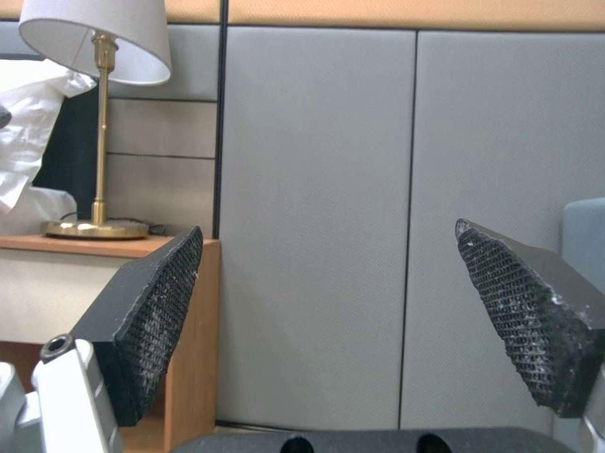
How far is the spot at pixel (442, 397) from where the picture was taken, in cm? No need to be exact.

86 cm.

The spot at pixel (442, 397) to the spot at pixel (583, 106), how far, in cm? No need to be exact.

71 cm.

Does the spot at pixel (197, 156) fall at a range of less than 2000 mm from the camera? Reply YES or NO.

YES.

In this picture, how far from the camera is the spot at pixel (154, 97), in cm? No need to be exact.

91 cm.

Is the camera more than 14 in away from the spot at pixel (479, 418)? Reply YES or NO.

YES.

